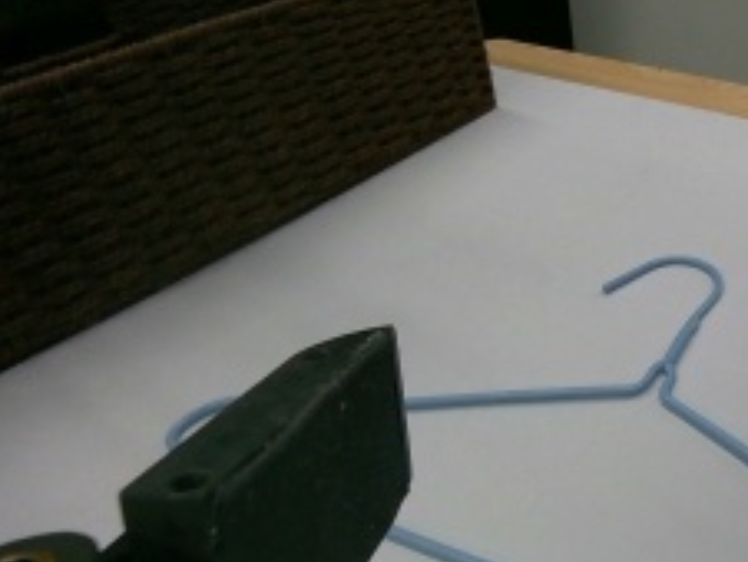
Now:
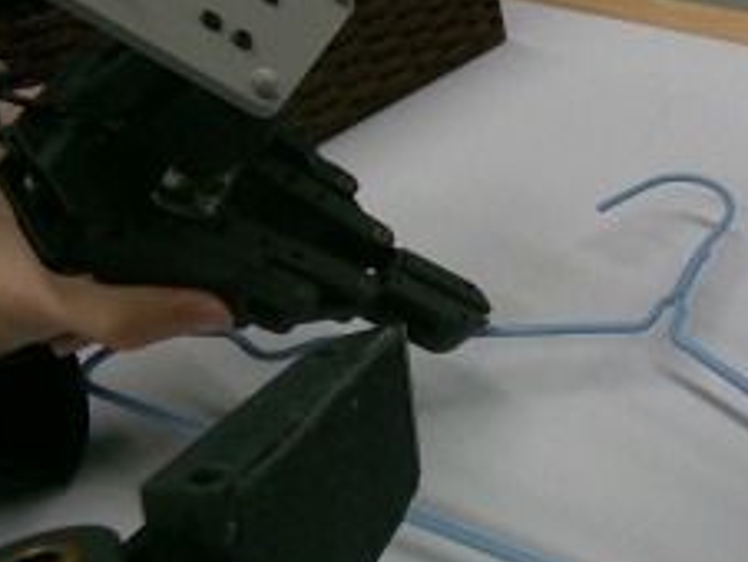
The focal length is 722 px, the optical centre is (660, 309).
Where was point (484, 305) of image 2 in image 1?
moved
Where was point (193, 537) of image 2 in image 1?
on the gripper
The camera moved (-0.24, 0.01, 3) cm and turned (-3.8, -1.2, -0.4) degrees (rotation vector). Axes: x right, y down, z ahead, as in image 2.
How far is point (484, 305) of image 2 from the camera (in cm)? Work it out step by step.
Same point in image 1: it moved, so can't triangulate
Depth ≈ 26.5 cm
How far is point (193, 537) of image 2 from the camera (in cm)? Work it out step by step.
Same point in image 1: it moves with the camera, so can't triangulate
Depth ≈ 5.8 cm
